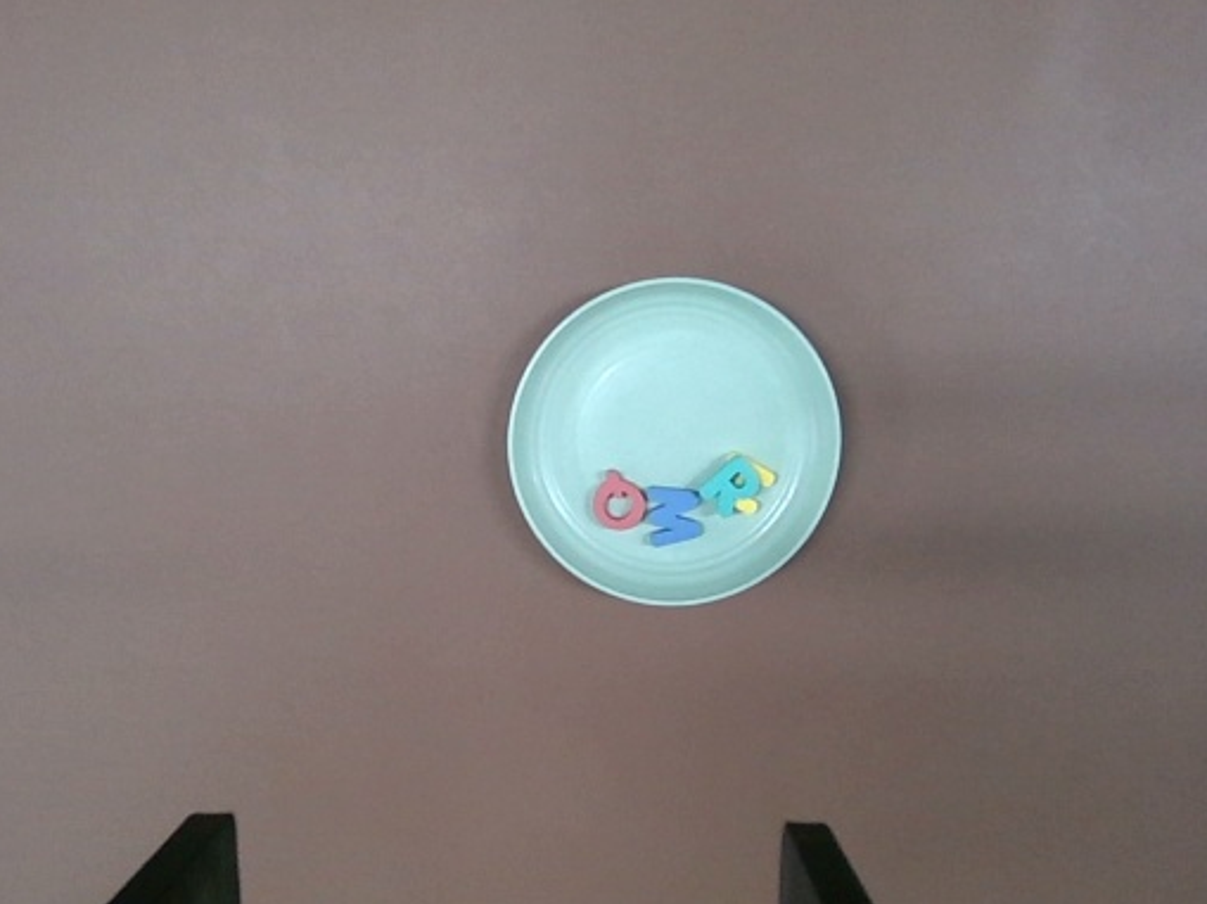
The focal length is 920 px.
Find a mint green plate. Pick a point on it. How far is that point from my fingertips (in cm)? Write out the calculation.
Where the fingertips would meet: pixel (511, 868), depth ≈ 16.4 cm
Mint green plate: pixel (674, 440), depth ≈ 57.6 cm
Forward = object depth - fingertip depth = 57.6 - 16.4 = 41.2 cm
Right of the fingertips ≈ 7.6 cm
Down from the fingertips ≈ -11.2 cm
Straight-line distance = √(forward² + right² + down²) = √(41.2² + 7.6² + (-11.2)²) = 43.4 cm
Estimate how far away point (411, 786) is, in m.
0.644
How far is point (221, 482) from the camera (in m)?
0.601
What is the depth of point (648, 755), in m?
0.629
